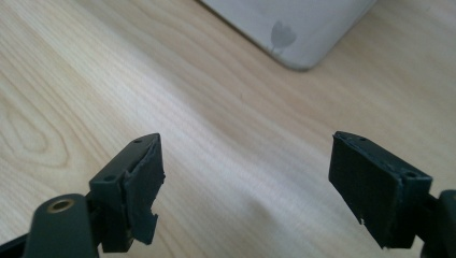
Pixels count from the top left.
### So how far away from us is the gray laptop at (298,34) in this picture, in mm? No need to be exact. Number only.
159

